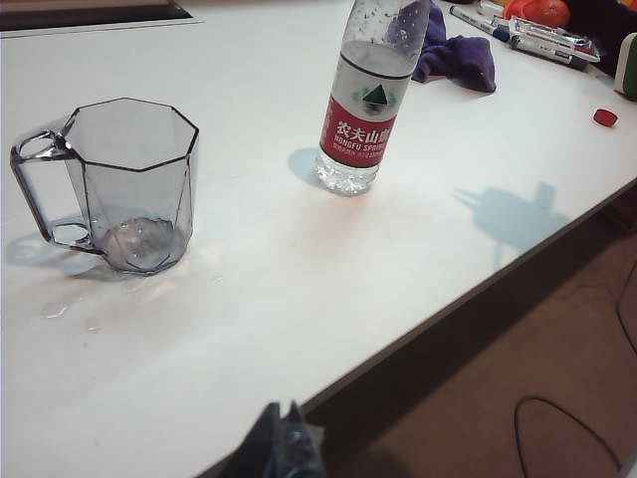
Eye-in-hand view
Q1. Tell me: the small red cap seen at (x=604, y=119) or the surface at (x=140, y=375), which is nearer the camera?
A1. The surface at (x=140, y=375)

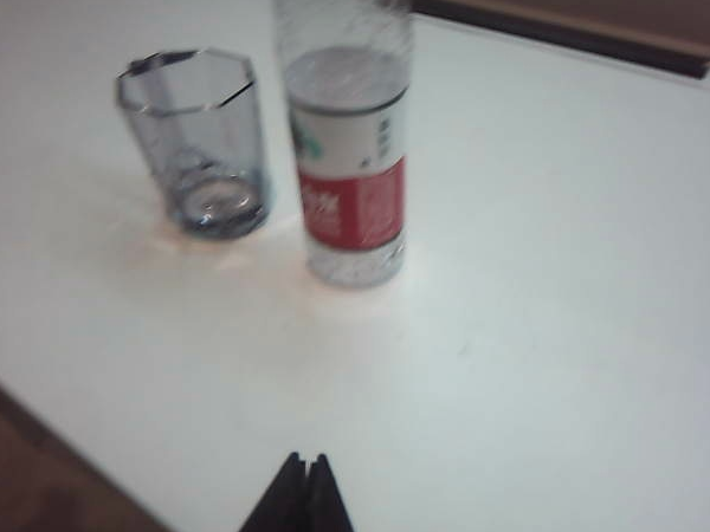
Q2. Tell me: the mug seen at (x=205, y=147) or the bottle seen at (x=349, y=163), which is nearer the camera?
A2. The bottle

